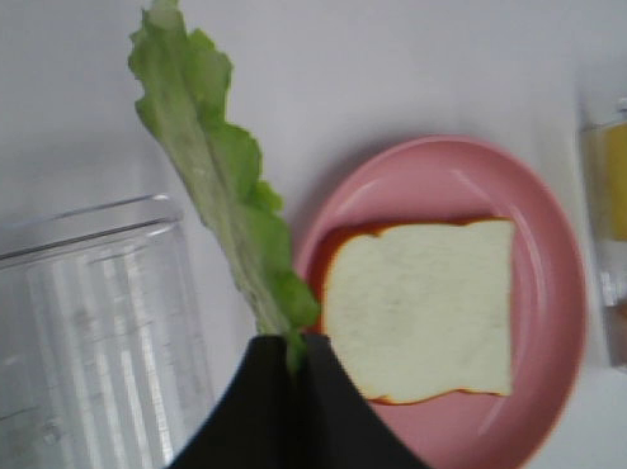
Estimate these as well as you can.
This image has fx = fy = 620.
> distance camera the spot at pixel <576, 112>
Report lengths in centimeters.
45 cm
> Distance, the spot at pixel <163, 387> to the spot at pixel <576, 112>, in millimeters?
339 mm
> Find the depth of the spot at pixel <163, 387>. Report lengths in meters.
0.32 m
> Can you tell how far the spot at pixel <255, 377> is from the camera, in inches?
4 in
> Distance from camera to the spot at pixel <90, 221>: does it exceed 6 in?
Yes
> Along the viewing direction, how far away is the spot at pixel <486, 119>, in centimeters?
42 cm
